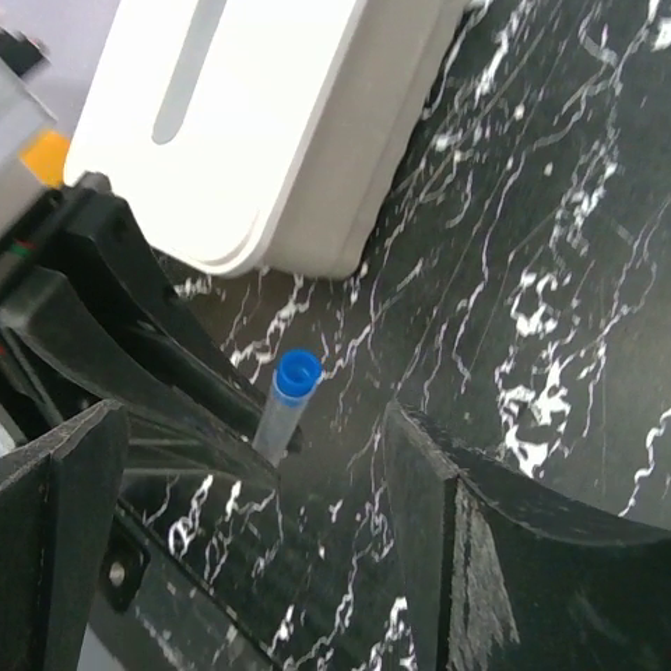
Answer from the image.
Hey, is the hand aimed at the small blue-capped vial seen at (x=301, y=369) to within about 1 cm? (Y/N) N
